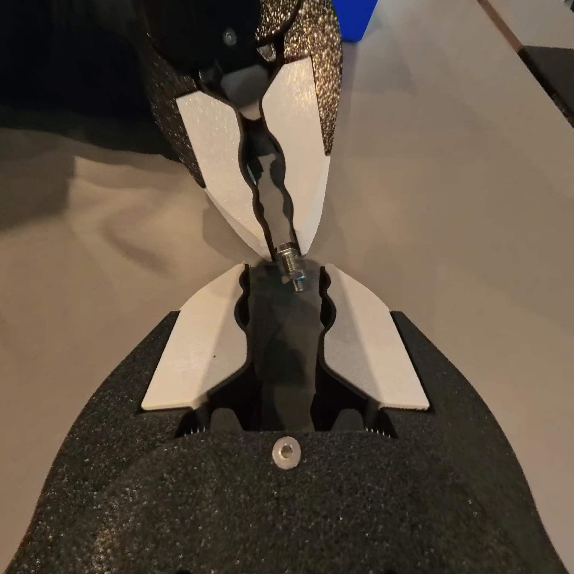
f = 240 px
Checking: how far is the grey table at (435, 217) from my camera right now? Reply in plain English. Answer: About 195 millimetres from the camera.
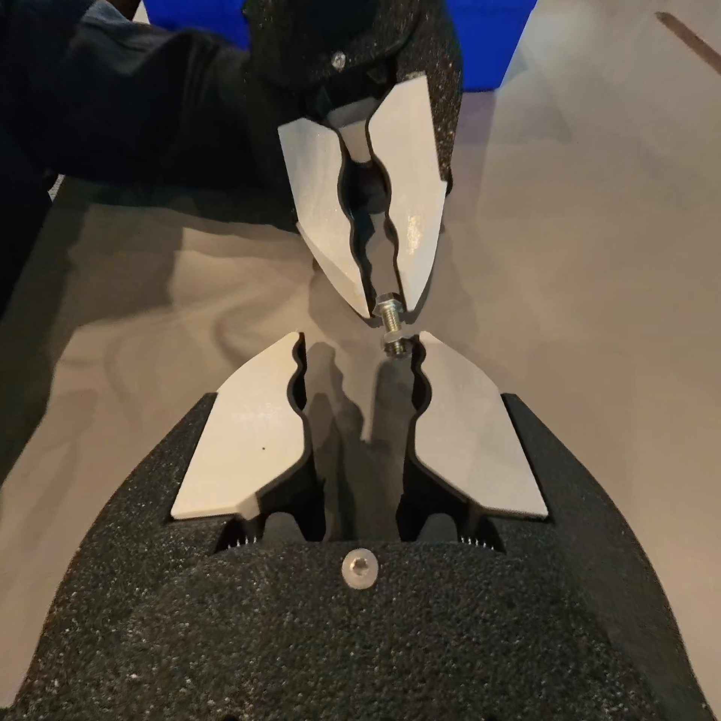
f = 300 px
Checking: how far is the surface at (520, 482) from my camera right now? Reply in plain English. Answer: About 66 millimetres from the camera.
